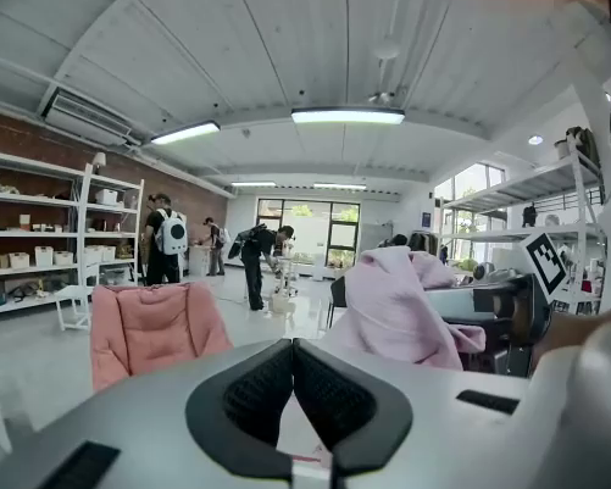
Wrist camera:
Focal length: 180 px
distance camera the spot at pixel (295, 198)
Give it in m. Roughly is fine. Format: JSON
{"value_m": 5.43}
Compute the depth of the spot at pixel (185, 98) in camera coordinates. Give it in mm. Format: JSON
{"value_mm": 1919}
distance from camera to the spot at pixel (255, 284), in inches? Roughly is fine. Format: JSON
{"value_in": 123}
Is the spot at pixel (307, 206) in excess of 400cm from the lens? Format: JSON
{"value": true}
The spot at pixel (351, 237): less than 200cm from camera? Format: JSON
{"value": false}
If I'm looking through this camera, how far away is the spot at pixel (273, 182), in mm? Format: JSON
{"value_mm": 4943}
